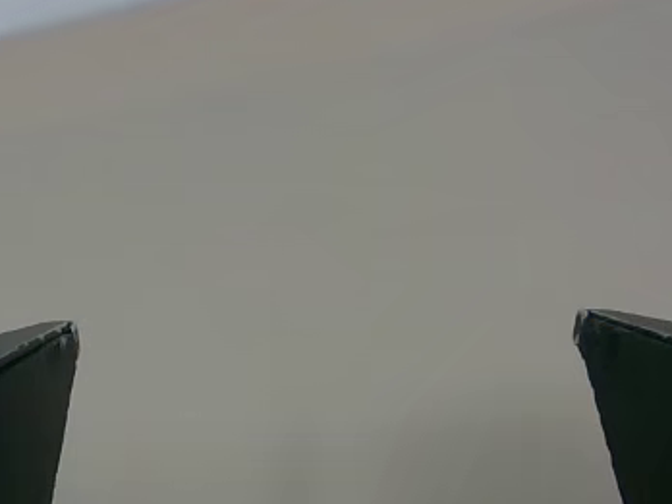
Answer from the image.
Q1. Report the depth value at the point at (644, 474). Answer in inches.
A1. The camera is 3.6 inches from the point at (644, 474).

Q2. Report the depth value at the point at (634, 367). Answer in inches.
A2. The camera is 3.8 inches from the point at (634, 367).

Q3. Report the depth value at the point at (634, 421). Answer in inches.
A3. The camera is 3.7 inches from the point at (634, 421).

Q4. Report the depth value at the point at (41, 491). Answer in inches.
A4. The camera is 3.3 inches from the point at (41, 491).

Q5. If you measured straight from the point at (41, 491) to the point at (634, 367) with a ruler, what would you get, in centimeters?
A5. ~7.1 centimeters

